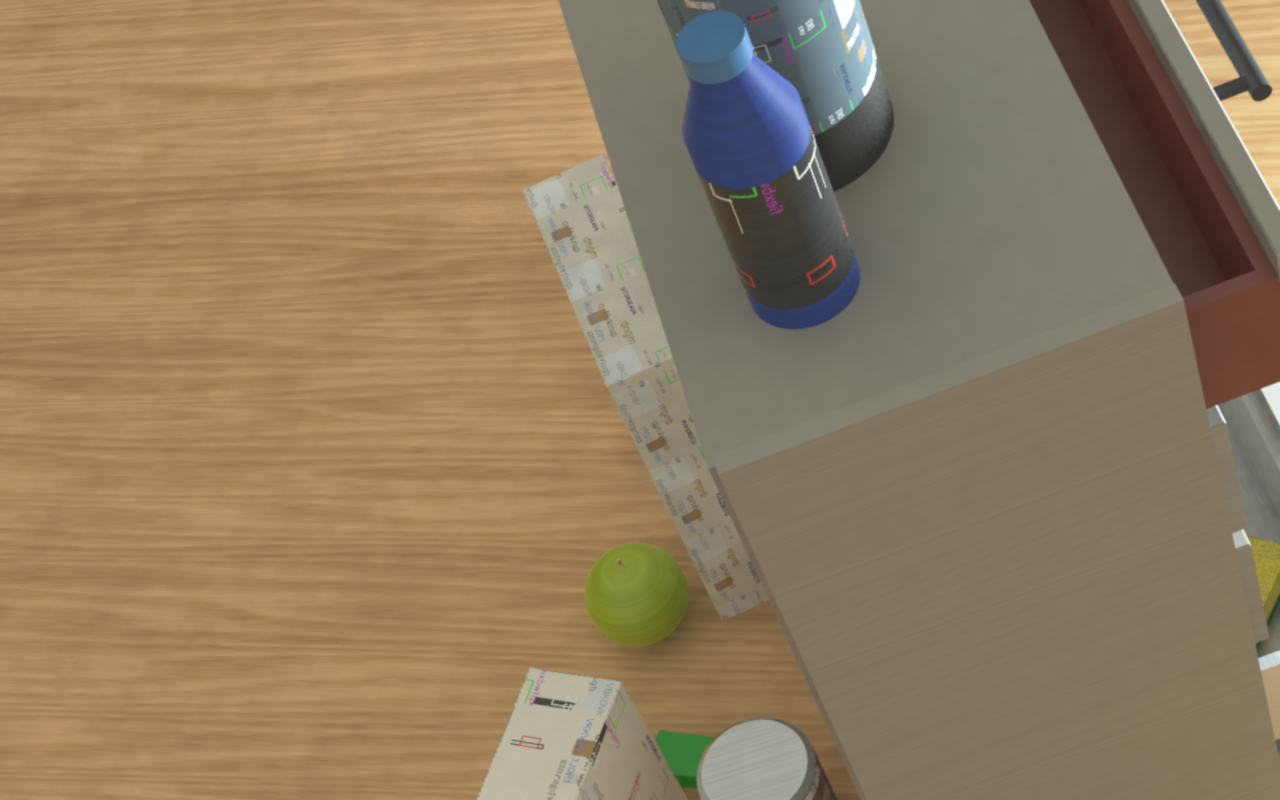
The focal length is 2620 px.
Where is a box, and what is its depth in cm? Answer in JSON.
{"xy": [640, 368], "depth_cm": 158.3}
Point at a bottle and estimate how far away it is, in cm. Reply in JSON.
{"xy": [764, 178], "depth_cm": 113.0}
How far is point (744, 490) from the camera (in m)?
1.182
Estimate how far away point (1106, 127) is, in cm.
136.7
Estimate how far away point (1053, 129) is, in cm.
123.8
